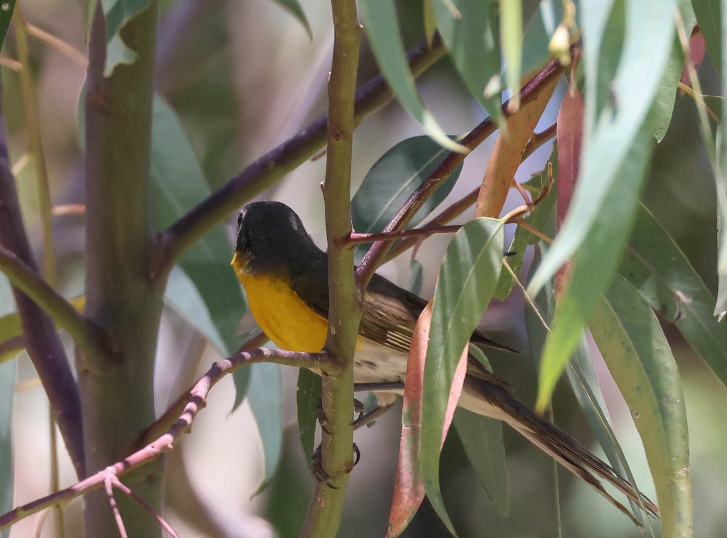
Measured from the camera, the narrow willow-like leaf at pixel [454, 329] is 422 mm away.
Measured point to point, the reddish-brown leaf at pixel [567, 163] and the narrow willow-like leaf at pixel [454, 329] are 70 mm apart.
